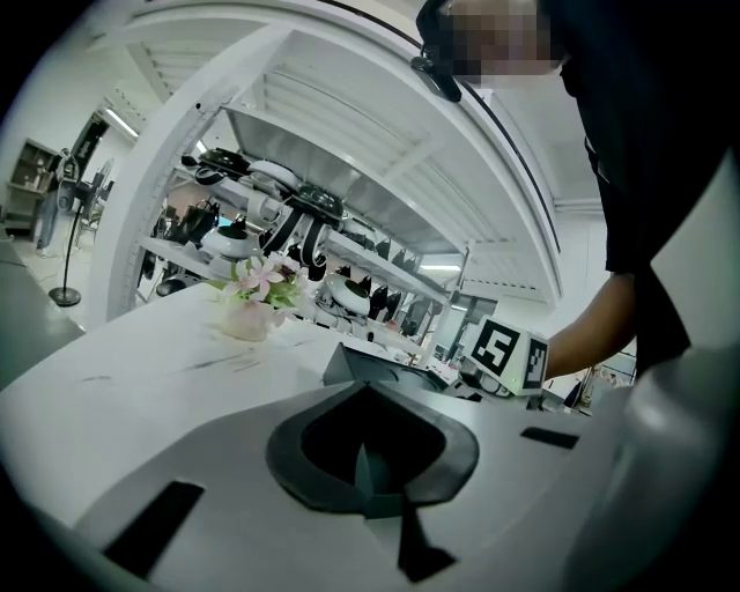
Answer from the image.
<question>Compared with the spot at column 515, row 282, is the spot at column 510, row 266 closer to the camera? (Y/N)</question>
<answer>Y</answer>
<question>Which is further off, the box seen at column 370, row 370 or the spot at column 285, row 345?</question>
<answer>the spot at column 285, row 345</answer>
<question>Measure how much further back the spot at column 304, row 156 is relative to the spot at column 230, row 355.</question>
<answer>62 cm</answer>
